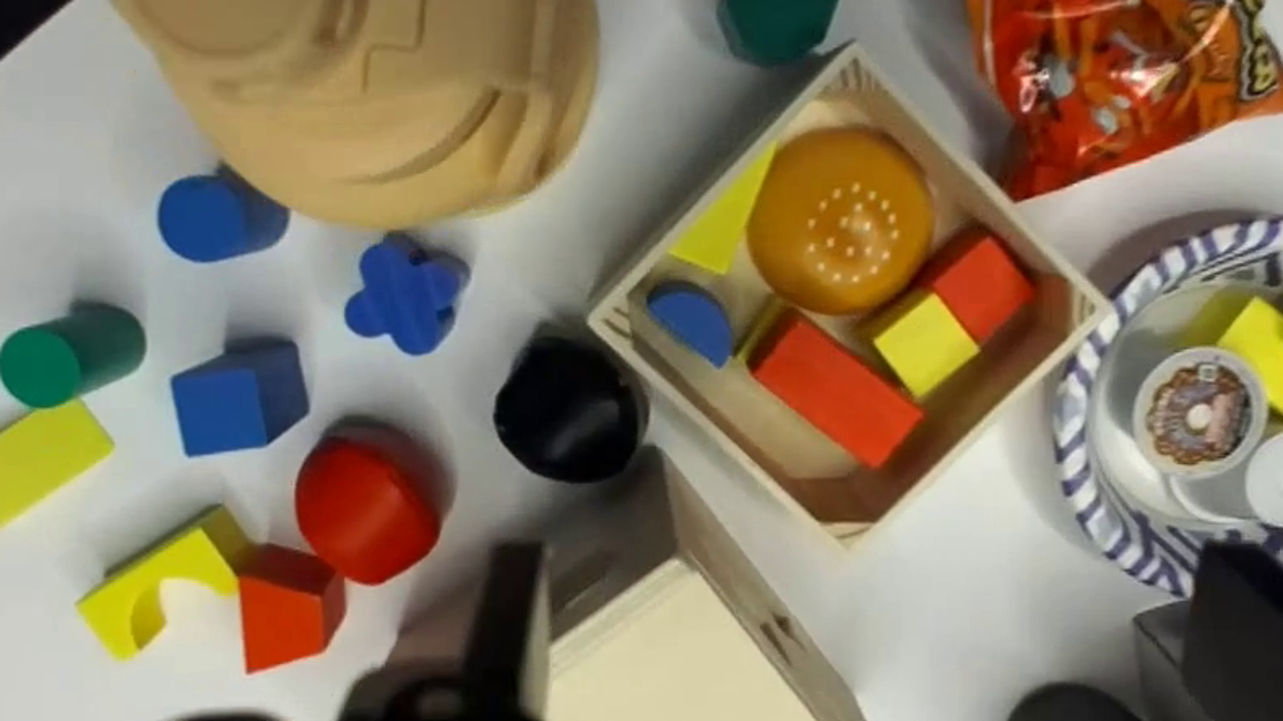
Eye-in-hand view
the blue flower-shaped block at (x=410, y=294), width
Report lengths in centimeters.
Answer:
3.6 centimeters
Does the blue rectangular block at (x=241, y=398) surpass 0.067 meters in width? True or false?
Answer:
false
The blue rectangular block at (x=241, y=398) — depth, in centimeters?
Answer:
41.9 centimeters
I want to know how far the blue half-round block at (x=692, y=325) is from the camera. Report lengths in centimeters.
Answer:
44.2 centimeters
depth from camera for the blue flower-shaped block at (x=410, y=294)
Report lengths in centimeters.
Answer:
43.3 centimeters
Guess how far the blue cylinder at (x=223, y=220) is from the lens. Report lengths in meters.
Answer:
0.403 meters
